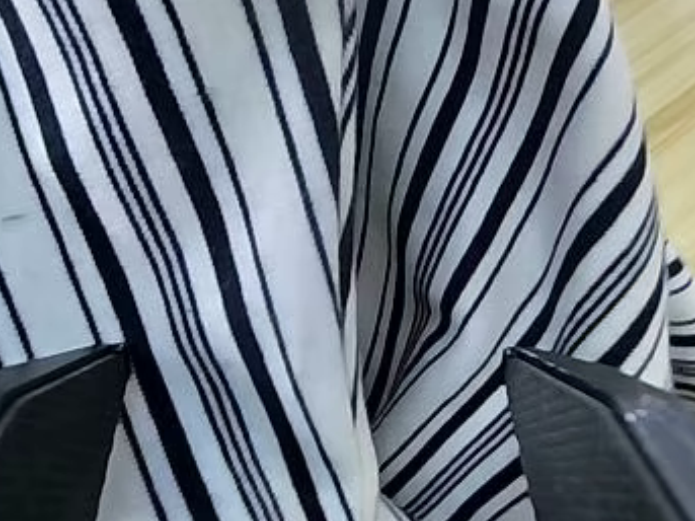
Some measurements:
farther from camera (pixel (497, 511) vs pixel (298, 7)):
pixel (497, 511)
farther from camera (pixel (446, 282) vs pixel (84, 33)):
pixel (446, 282)
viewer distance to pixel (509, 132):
117 millimeters
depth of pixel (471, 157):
118 millimeters
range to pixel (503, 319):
120 millimeters
